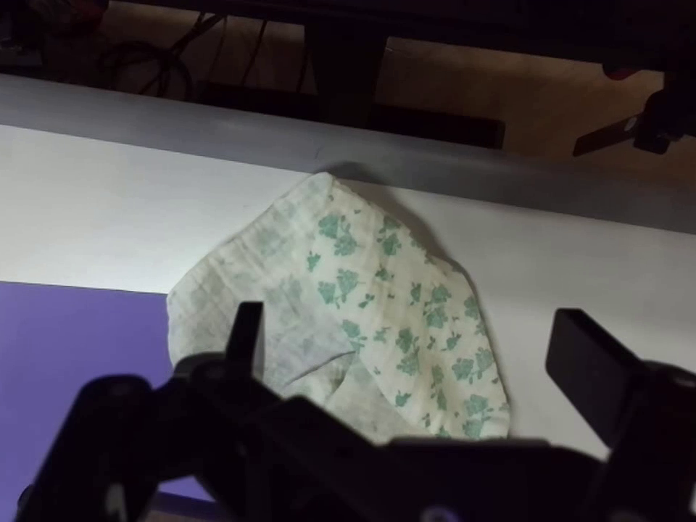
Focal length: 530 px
point (647,256) camera distance: 0.352 meters
point (424,194) range from camera: 0.347 meters
point (154,412) distance to camera: 0.106 meters
point (560,366) z distance from camera: 0.159 meters
point (238,49) behind point (176,284) (depth): 0.667 meters
point (492,104) camera distance: 1.059 meters
